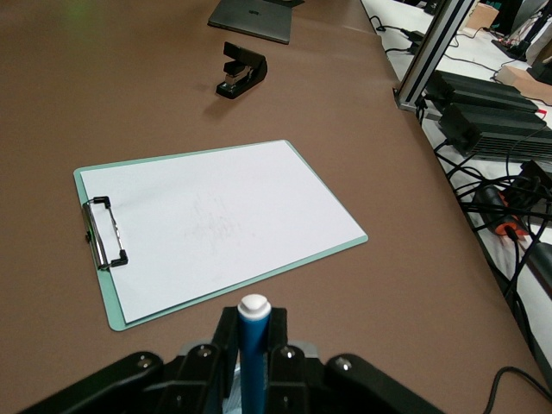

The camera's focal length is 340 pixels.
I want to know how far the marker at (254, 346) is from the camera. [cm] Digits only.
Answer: 14.4
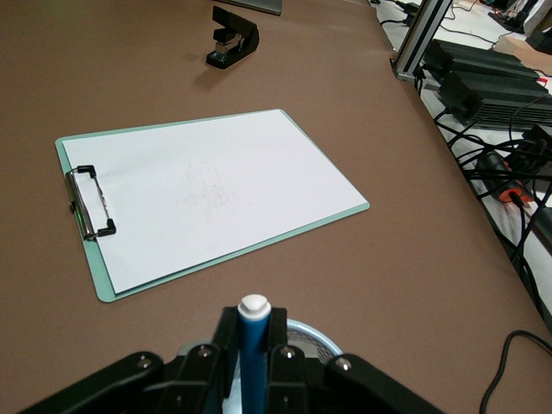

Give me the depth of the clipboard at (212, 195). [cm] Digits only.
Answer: 36.8
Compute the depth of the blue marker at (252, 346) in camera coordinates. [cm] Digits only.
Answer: 14.7
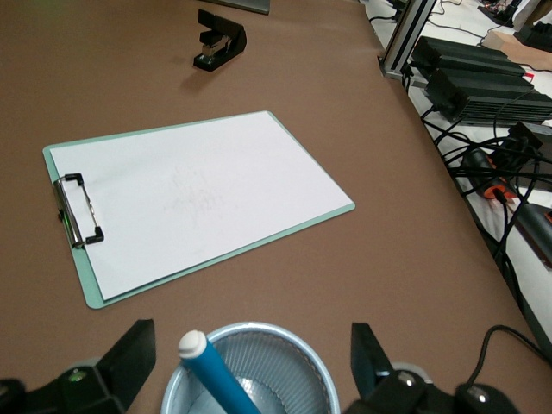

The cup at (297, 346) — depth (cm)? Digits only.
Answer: 19.1
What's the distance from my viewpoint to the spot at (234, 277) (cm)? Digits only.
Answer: 32.1
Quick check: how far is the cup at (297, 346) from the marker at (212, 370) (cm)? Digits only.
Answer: 5.0
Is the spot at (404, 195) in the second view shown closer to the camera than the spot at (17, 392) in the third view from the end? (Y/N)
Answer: N.
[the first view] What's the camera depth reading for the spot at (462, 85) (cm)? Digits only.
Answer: 79.6
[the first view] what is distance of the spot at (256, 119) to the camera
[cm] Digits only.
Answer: 57.6
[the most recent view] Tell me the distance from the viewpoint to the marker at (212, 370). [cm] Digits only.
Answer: 16.7
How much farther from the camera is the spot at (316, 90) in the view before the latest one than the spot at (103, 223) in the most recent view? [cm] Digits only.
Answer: 27.2
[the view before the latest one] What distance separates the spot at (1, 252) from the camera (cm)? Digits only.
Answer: 27.5
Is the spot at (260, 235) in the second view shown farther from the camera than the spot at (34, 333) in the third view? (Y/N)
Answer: Y.
